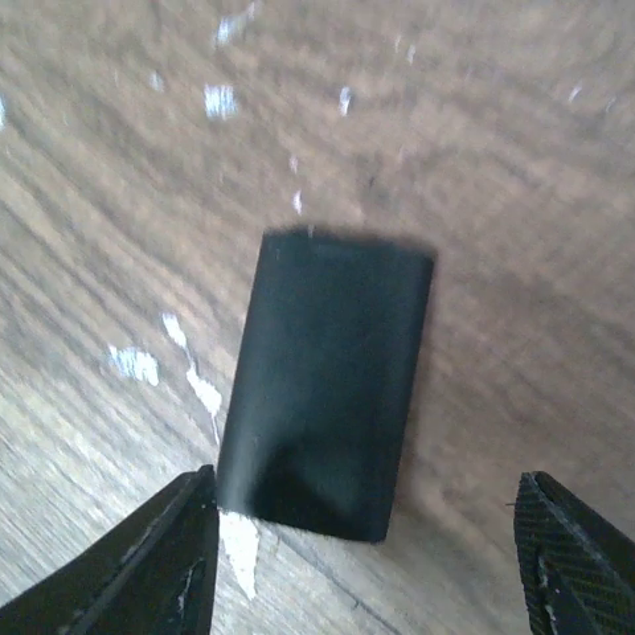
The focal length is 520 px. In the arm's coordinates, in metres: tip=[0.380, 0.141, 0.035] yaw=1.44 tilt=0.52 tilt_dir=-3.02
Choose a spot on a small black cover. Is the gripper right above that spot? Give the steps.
Small black cover: pixel (326, 367)
Going straight down, the gripper lands at: (395, 487)
Error right in the image ≈ -0.015 m
Error up in the image ≈ 0.024 m
Image right, in the arm's axes = (cos(yaw), sin(yaw)) = (cos(1.44), sin(1.44)) = (0.130, 0.991)
Image up, in the arm's axes = (-sin(yaw), cos(yaw)) = (-0.991, 0.130)
Move = error right × image right + error up × image up = -0.015 × (0.130, 0.991) + 0.024 × (-0.991, 0.130) = (-0.026, -0.012) m
Target = tip + move = (0.380, 0.141) + (-0.026, -0.012) = (0.354, 0.129) m
Distance to move = √((-0.026)² + (-0.012)²) = 0.029 m
Lined up (within 0.02 m)? 0.029 ≥ 0.02, so no
